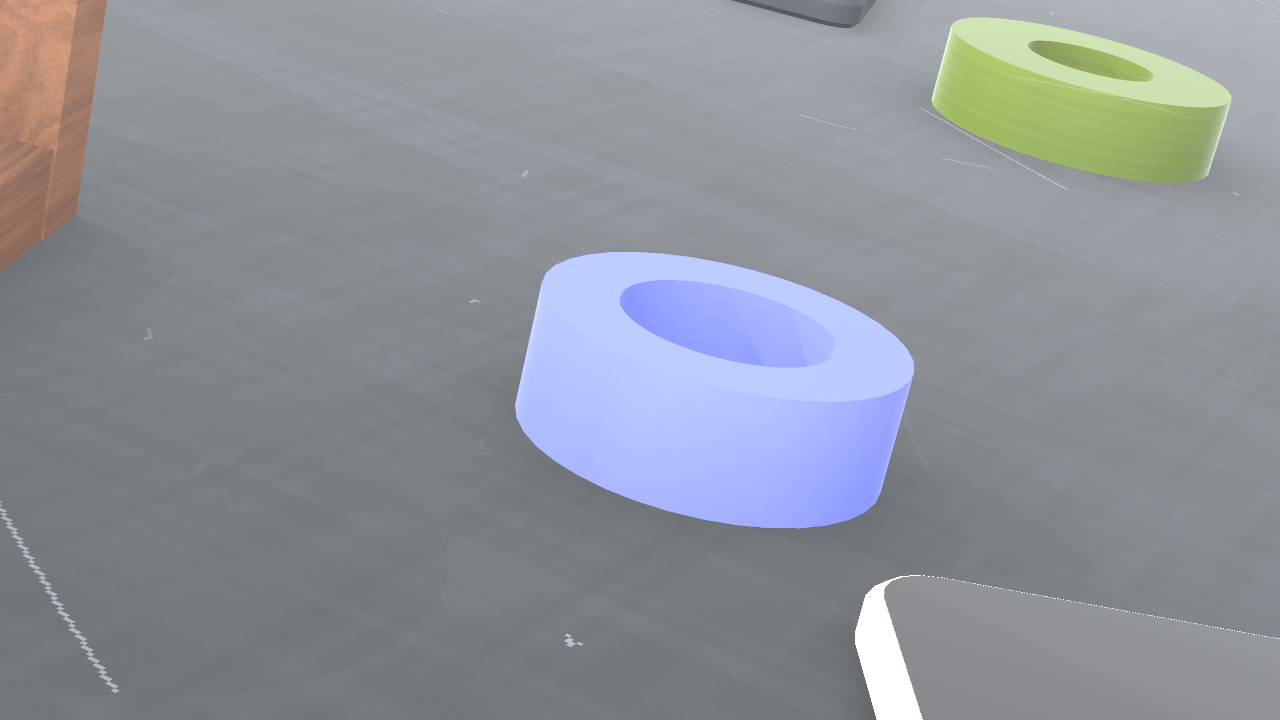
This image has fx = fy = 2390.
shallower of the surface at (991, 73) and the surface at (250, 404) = surface at (250, 404)
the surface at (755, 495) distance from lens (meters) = 0.322
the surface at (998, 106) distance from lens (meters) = 0.564
